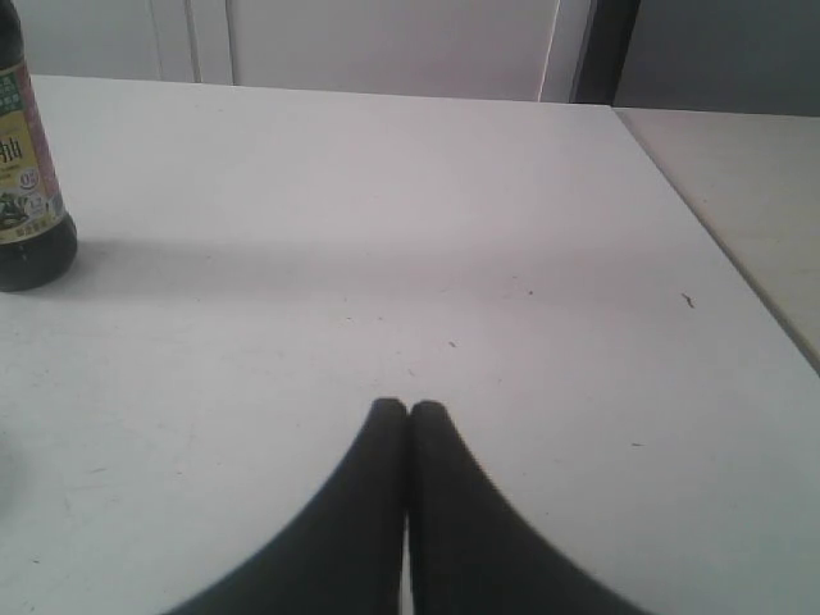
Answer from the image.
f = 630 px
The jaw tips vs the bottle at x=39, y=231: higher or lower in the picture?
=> Lower.
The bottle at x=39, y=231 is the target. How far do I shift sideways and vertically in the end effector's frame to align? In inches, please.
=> Left 8.3 inches, down 1.2 inches.
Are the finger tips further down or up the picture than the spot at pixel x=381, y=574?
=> Up.
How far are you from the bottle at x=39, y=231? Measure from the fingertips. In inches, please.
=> Approximately 13.3 inches.
